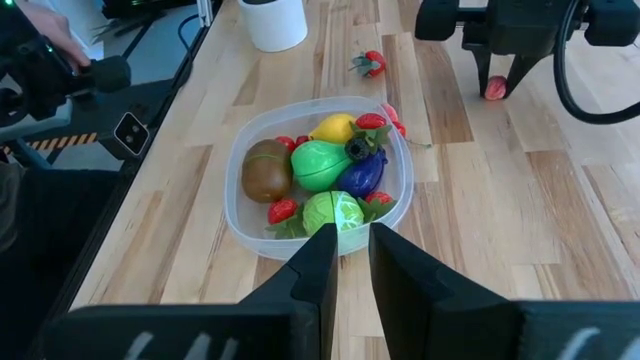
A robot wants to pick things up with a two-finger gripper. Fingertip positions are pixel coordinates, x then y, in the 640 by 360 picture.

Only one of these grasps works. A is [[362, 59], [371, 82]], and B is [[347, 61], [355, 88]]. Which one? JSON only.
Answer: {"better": "A", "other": "slips"}

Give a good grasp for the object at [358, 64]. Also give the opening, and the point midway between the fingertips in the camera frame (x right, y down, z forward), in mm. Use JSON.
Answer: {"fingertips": [[362, 81], [386, 59]], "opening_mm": 53, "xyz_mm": [63, -149, 436]}

